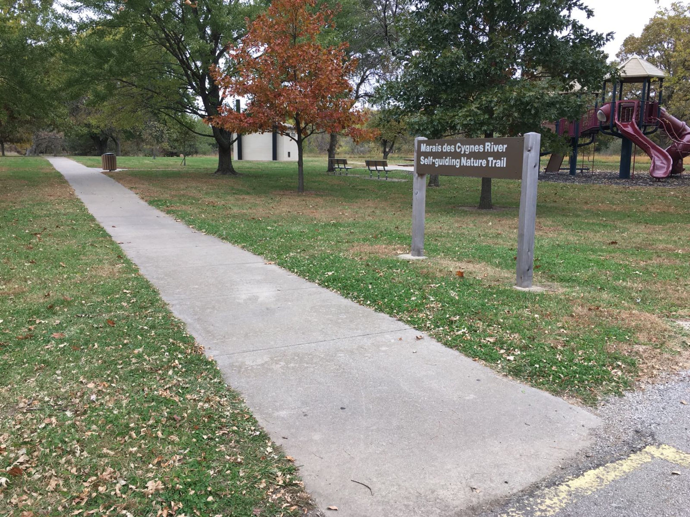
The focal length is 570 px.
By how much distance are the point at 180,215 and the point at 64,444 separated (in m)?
10.1

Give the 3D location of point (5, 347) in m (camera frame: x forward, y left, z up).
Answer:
(4.57, 2.73, -0.72)

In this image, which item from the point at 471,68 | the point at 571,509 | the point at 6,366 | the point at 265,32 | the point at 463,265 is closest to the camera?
the point at 571,509

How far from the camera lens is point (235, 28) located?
2172 centimetres

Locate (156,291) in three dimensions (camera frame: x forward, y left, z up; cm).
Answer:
(636, 211, -38)

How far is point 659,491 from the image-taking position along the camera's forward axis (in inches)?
113

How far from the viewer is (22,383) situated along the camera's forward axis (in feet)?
12.9

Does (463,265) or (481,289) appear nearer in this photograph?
(481,289)

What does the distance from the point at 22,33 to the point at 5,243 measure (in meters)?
13.3

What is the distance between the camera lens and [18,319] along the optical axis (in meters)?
5.26

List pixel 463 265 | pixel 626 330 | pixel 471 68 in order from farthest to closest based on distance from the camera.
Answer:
pixel 471 68, pixel 463 265, pixel 626 330

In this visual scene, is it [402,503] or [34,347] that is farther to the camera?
[34,347]

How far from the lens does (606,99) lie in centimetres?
3772

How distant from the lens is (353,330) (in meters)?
5.21

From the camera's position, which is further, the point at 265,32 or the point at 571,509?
the point at 265,32

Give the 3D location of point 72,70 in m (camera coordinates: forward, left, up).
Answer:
(21.42, 10.30, 7.09)

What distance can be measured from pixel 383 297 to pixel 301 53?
520 inches

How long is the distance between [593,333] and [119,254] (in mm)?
6495

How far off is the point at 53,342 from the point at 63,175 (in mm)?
22107

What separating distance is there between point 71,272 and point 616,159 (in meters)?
48.8

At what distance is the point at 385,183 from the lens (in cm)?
2309

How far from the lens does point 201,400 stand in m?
3.74

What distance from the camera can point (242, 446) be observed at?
3203 mm
